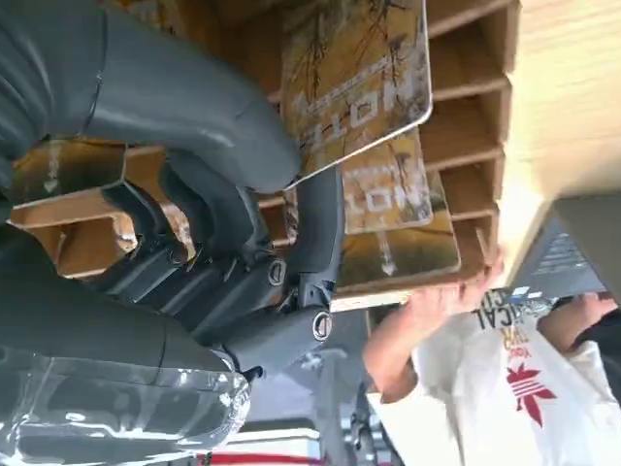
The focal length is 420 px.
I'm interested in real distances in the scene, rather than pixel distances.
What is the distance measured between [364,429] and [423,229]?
1881 mm

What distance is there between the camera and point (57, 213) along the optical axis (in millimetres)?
177

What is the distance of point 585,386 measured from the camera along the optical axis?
2.825 feet

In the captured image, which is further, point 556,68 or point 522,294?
point 522,294

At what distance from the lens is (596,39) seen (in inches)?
9.40

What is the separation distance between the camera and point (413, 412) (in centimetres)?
71.4

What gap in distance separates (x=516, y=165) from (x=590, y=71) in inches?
3.72

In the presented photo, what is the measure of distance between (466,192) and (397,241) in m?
0.045

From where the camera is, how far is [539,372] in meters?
0.835

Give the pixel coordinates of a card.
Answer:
[357,82]

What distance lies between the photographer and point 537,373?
2.729ft

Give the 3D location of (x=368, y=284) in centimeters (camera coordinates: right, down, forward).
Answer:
(2.3, 2.1, 17.0)

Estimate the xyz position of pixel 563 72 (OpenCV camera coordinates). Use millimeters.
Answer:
(154, -98, 260)

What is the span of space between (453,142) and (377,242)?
0.049m

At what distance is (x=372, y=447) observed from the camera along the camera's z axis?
1774mm

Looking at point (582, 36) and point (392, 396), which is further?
point (392, 396)

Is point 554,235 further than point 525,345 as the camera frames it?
No

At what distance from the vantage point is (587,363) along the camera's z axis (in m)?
0.895
